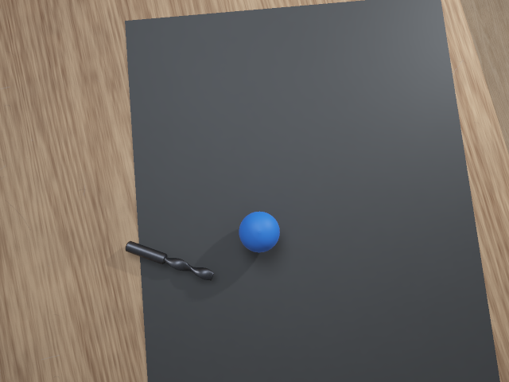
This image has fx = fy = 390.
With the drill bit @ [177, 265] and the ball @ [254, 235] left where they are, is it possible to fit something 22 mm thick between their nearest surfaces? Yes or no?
yes
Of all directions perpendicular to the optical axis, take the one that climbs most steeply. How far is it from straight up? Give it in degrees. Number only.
84
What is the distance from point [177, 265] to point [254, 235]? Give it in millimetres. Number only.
88
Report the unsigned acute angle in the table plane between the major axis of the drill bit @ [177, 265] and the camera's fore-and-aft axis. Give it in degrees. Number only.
75
